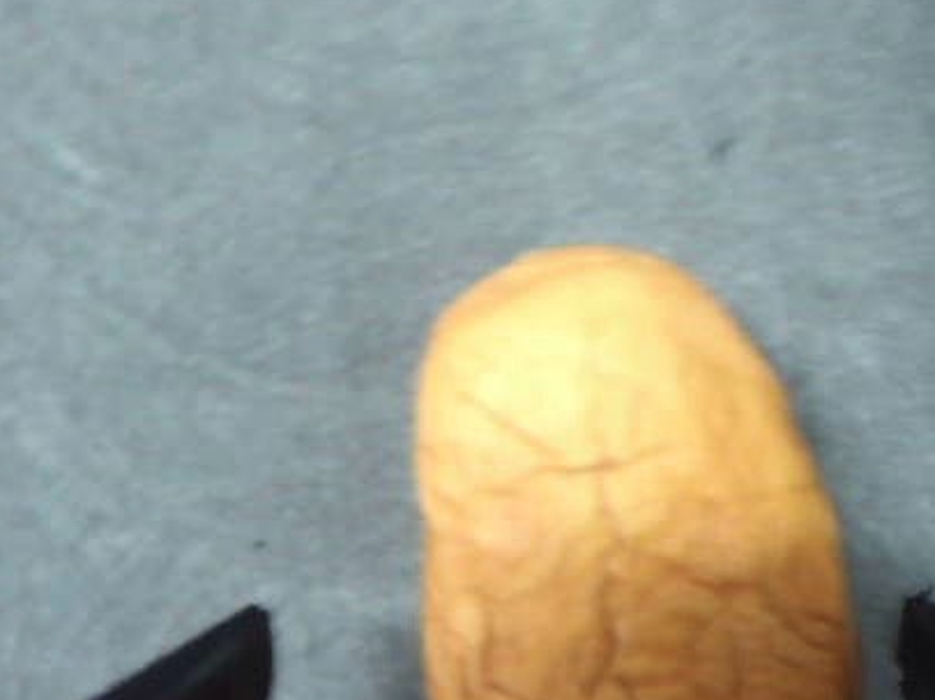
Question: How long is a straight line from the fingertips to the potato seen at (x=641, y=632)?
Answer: 0.007 m

